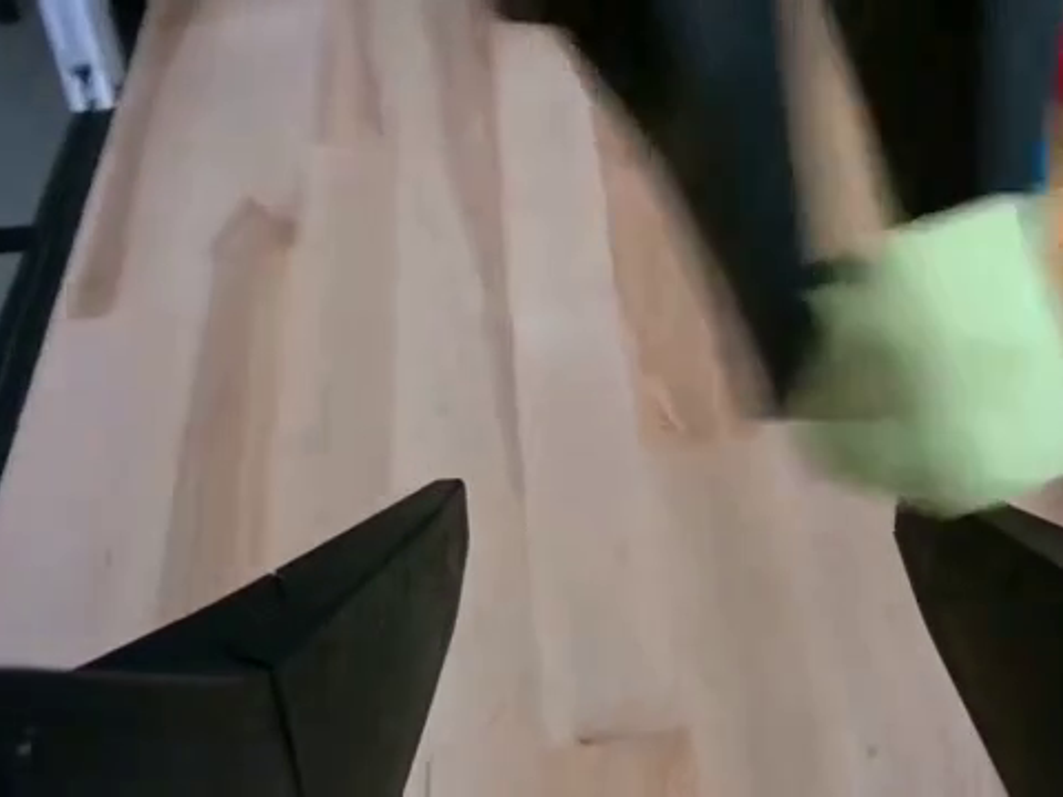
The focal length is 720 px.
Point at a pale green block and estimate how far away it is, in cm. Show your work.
Position in the image: (946, 406)
Edges: (887, 241), (985, 505)
Size in pixels = √((985 - 887)² + (505 - 241)²) = 282 px
Actual size ≈ 2.9 cm
Distance from the camera = focal length × actual size / size in pixels = 720 × 2.9 / 282 = 7.4 cm
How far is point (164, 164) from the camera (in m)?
0.336
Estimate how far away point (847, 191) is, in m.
0.326
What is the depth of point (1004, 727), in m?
0.082
